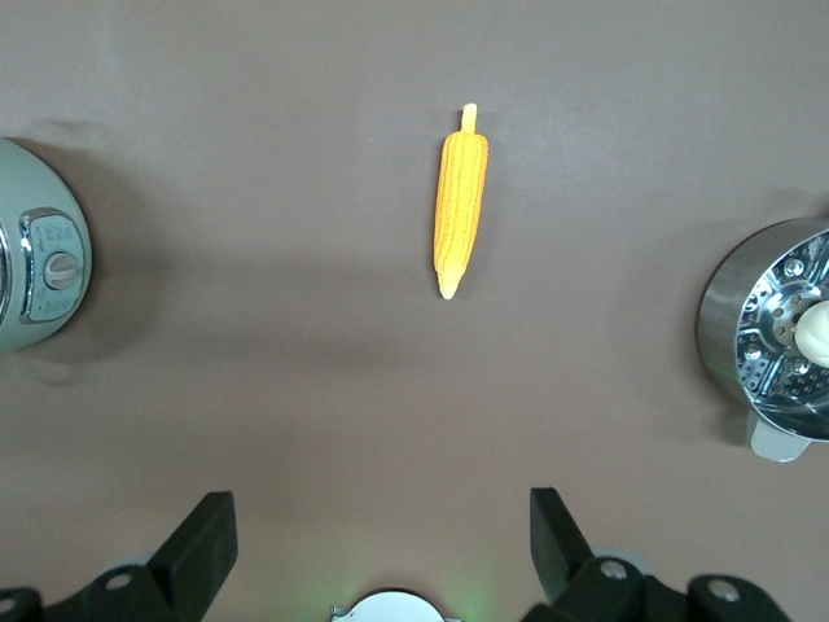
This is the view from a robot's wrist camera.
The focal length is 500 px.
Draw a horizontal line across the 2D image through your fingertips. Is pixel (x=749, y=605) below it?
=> Yes.
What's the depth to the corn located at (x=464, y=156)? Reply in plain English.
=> Its depth is about 20.5 inches.
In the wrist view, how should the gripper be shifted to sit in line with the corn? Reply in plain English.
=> 2.5 inches right and 7.1 inches up to line up with the corn.
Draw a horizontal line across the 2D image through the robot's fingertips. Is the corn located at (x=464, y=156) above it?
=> Yes.
